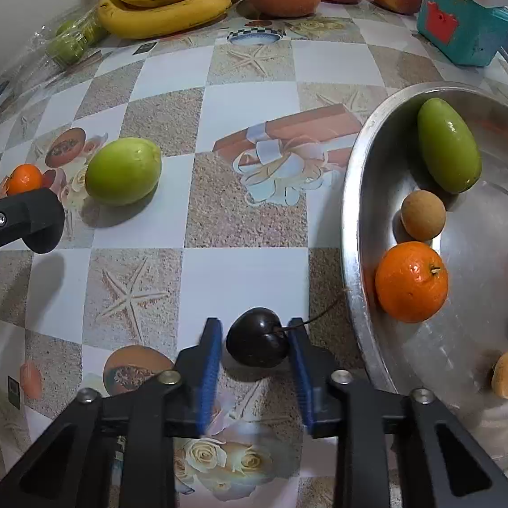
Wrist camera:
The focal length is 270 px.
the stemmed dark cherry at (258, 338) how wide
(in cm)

2.8 cm

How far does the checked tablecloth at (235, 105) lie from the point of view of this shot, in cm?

16.7 cm

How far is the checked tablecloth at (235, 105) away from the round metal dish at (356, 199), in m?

0.113 m

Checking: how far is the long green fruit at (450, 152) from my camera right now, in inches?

4.3 in

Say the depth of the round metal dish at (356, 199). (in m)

0.108 m

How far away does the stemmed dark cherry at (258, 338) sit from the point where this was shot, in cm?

11.4 cm

